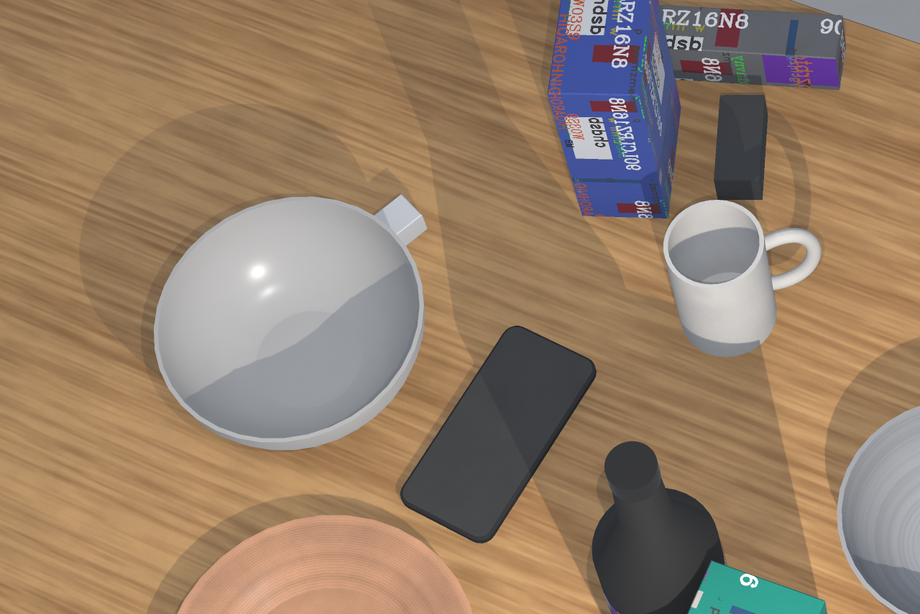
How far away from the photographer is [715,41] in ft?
6.757

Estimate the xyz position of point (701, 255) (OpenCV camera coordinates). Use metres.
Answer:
(0.164, -0.035, 1.988)

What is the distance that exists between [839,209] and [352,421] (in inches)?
14.72

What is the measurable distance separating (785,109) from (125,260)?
1.596 ft

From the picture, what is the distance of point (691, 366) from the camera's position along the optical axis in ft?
6.535

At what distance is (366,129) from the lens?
83.79 inches

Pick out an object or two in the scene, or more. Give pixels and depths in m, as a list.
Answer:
- bowl (290,323): 2.059 m
- block (402,219): 2.062 m

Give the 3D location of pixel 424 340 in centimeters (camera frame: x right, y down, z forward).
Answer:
(-2.5, 2.3, 203.8)

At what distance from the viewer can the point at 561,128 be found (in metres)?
1.956

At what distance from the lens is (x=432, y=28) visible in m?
2.159

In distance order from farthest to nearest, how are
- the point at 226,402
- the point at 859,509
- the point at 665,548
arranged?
the point at 226,402
the point at 859,509
the point at 665,548

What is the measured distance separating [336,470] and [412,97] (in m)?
0.300

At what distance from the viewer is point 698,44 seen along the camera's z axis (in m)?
2.061

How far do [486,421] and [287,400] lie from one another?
0.144 metres

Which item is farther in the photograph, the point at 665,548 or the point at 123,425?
the point at 123,425

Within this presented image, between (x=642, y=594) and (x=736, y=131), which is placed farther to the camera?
(x=736, y=131)

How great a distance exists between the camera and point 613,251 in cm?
204.4

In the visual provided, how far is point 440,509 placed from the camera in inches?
77.40
